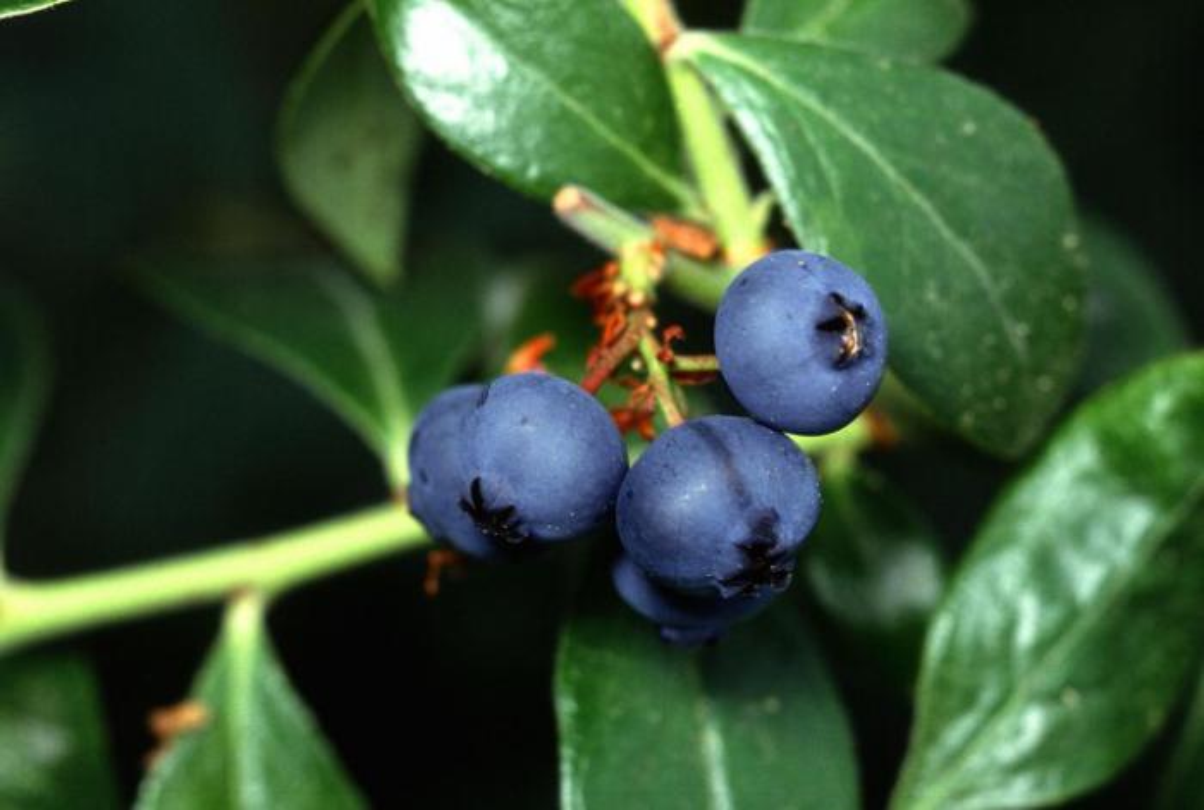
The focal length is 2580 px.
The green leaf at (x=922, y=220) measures 11 millimetres across.
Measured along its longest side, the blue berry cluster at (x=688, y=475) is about 20 millimetres.
